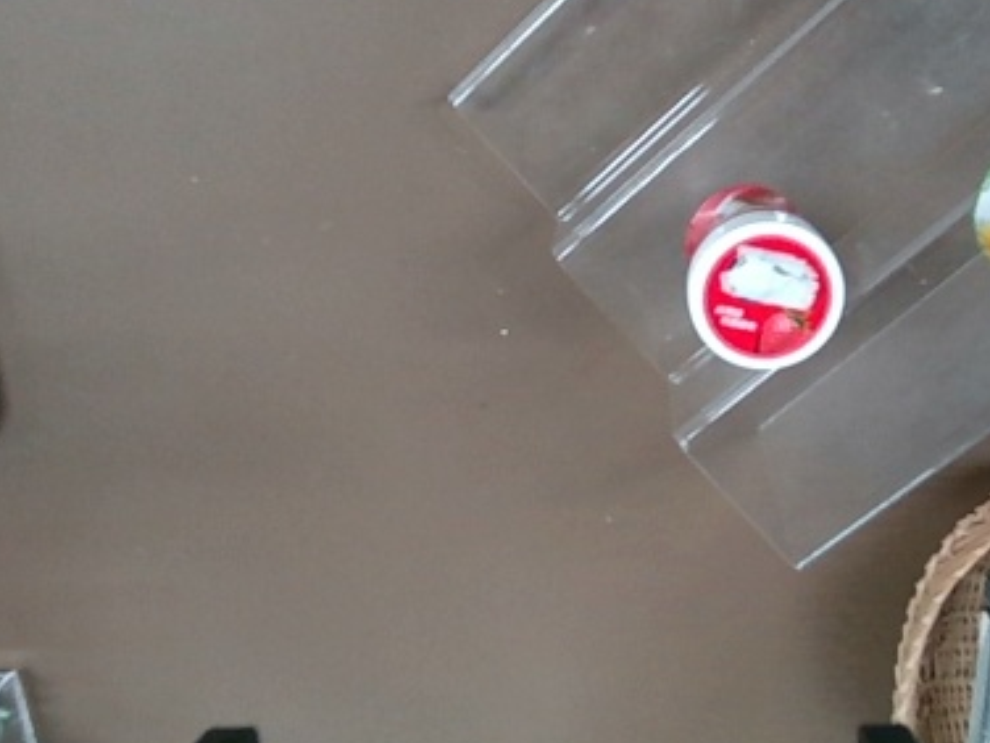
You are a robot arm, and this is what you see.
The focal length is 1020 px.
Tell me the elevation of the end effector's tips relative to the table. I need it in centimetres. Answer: About 39.1 cm
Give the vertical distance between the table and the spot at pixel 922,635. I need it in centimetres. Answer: About 5.0 cm
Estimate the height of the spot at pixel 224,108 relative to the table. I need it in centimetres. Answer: About 0.0 cm
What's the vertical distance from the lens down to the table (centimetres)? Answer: About 51.7 cm
